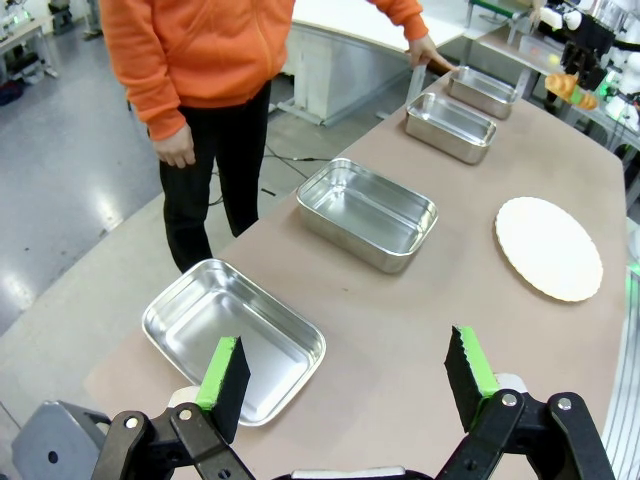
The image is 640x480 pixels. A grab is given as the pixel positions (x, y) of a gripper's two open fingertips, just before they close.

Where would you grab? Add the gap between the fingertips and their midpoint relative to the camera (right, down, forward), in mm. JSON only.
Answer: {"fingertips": [[186, 392], [204, 374]], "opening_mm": 28, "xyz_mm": [-133, 148, 353]}

